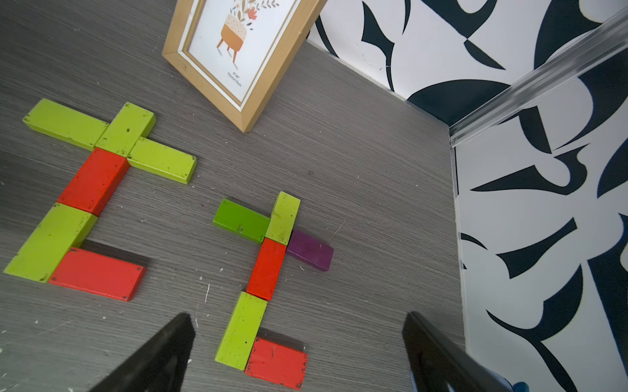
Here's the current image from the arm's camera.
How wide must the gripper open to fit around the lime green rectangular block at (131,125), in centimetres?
3.2 centimetres
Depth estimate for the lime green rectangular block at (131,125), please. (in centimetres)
24.0 centimetres
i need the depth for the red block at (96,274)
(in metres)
0.193 metres
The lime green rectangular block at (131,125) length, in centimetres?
5.7 centimetres
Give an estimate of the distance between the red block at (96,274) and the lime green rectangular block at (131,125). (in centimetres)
14.4 centimetres
